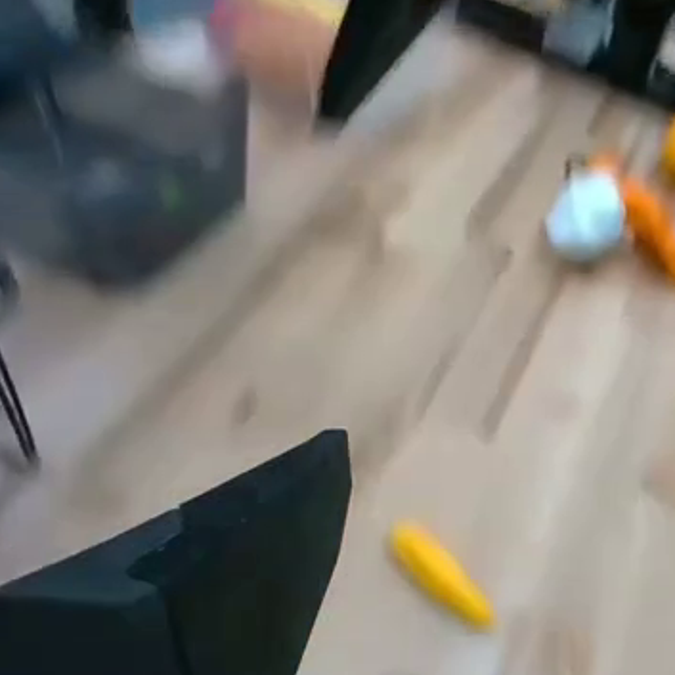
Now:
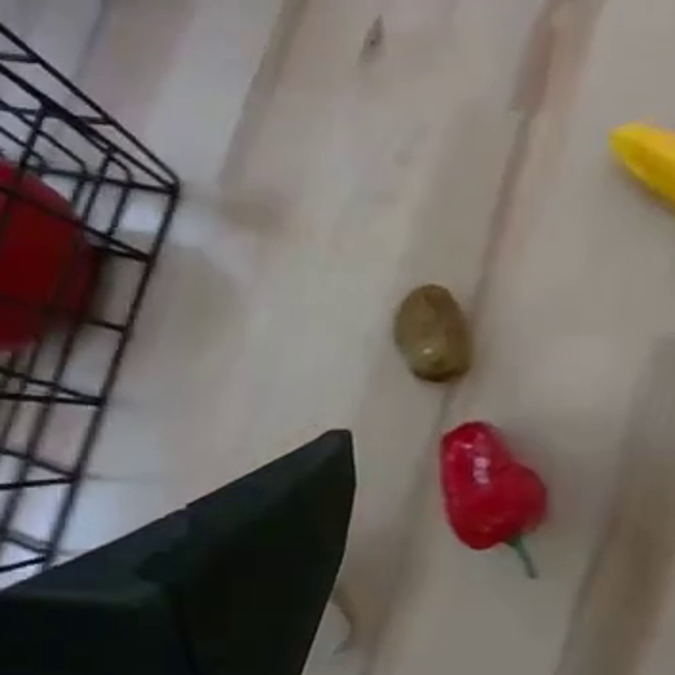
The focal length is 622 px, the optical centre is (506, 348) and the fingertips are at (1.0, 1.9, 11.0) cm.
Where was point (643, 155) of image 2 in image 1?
[413, 555]
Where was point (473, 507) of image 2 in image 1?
out of view
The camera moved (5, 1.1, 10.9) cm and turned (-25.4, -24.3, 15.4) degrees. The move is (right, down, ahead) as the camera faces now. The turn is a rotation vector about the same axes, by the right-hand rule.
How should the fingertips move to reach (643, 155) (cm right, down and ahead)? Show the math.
Match in image 1: (413, 555)
Lens distortion: small
Corrected for the turn = (413, 555) rotated by (25.4, 24.3, -15.4) degrees = (703, 254)
Disparity in y = 254 - 155 = 99 px
Pixels from centre = 254 - 348 = -94 px
Depth = (focal length * move down - pixels from centre * move ahead) / disparity = (622 * 1.1 - (-94) * 10.9) / 99 = (684.2 - (-1024.6)) / 99 = 1708.8 / 99 = 17.3 cm
Right of the camera = (x - centre x) * depth / focal length = (643 - 506) * 17.3 / 622 = 3.8 cm
Down from the camera = (y - centre y) * depth / focal length = (155 - 348) * 17.3 / 622 = -5.4 cm
From the fingertips = (right, down, depth) - fingertips = (3.8, -5.4, 17.3) - (1.0, 1.9, 11.0) = (2.8, -7.3, 6.3) cm
Would the fingertips close on that exact spot? no
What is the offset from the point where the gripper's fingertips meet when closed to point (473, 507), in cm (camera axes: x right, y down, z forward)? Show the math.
Match in image 1: out of view, so can't triangulate
Depth ≈ 16.4 cm
Right of the camera = (x - centre x) * depth / focal length = (473 - 506) * 16.4 / 622 = -0.9 cm
Down from the camera = (y - centre y) * depth / focal length = (507 - 348) * 16.4 / 622 = 4.2 cm
From the fingertips = (right, down, depth) - fingertips = (-0.9, 4.2, 16.4) - (1.0, 1.9, 11.0) = (-1.9, 2.3, 5.4) cm
Would the fingertips close on that exact spot? no
